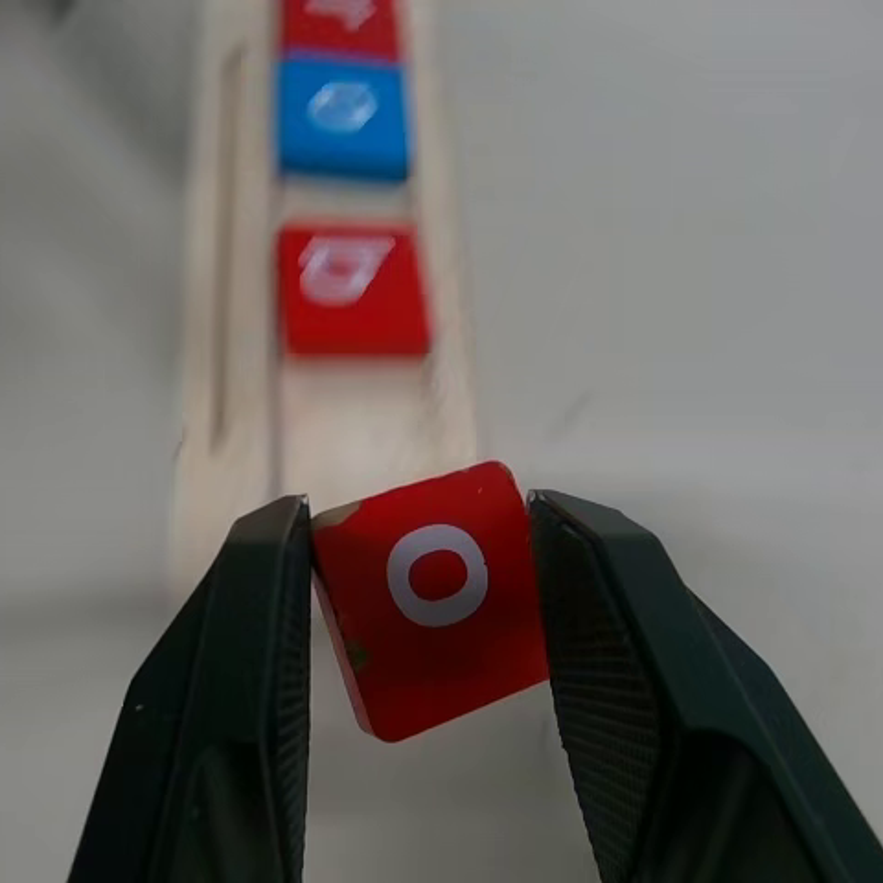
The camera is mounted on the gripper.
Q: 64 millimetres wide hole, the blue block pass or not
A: Yes
